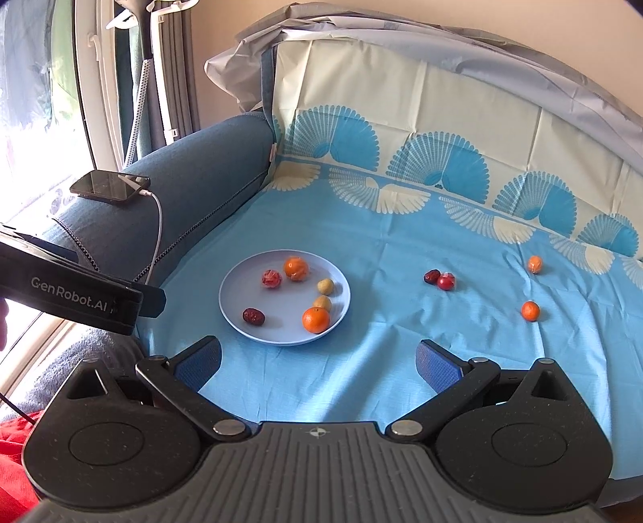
Measured from the camera, the dark date at pixel (253, 316) is 42.0 centimetres away.
The phone at pixel (109, 188) sits 40.7 centimetres from the camera.
The pale blue plate at pixel (237, 298) lies at a distance from the red fruit at pixel (446, 281) of about 35.3 centimetres.
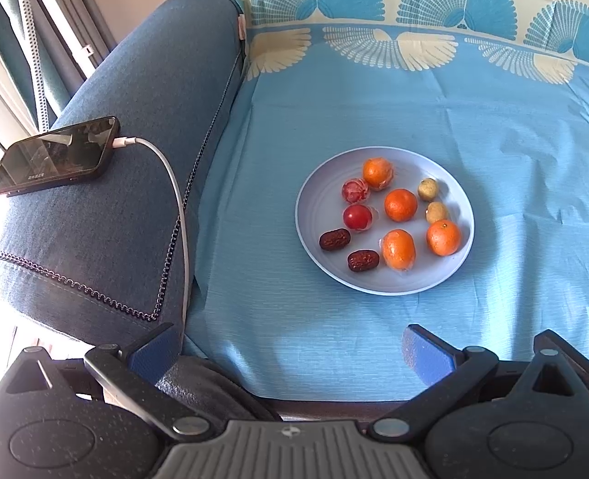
Measured from the camera, the blue sofa armrest at pixel (120, 167) is 29.0 centimetres away.
The pale blue plate at pixel (317, 241) sits 36.7 centimetres from the camera.
The blue sofa armrest at pixel (120, 167) lies at a distance from the pale blue plate at pixel (317, 241) of about 21.7 centimetres.
